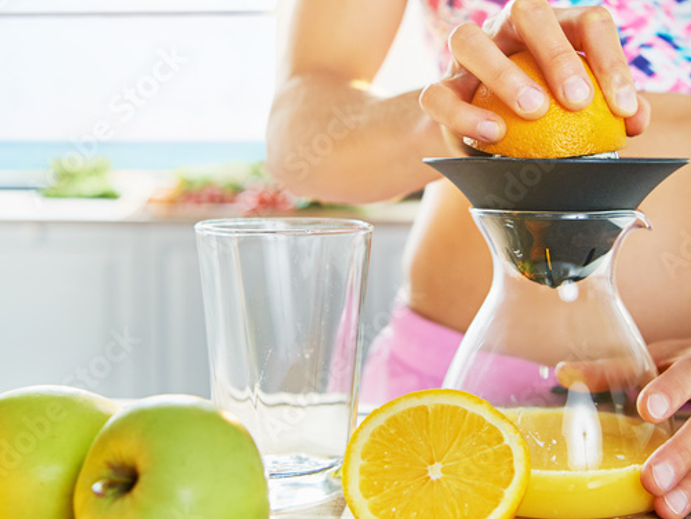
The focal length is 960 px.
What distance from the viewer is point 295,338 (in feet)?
1.94

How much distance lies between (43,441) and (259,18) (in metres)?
3.27

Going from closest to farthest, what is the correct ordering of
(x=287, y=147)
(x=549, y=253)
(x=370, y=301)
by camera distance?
(x=549, y=253) < (x=287, y=147) < (x=370, y=301)

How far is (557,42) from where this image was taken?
53cm

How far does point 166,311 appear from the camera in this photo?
2.84m

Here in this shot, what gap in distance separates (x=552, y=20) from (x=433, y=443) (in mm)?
253

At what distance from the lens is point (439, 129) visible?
2.59ft

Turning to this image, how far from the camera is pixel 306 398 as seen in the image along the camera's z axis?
2.00 feet

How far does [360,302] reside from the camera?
0.62 metres

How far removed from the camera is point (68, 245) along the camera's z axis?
286 cm

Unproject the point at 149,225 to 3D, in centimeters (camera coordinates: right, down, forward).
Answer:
(-56, -10, 282)

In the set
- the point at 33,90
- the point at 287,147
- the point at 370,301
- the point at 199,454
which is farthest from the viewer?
the point at 33,90

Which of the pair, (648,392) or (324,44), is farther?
(324,44)

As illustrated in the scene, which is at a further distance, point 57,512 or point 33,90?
point 33,90

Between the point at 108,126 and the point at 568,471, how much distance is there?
3.43 metres

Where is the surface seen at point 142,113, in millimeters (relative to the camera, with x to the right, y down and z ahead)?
(-823, -596, 3921)

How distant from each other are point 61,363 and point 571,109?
2.64m

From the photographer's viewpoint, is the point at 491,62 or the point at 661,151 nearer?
the point at 491,62

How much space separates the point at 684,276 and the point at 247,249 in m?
0.55

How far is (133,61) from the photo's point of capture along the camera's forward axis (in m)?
4.22

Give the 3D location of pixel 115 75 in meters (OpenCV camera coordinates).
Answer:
(-0.99, -0.80, 4.15)

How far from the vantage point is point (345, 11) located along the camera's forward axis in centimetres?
102

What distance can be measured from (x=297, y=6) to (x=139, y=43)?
3.31 meters
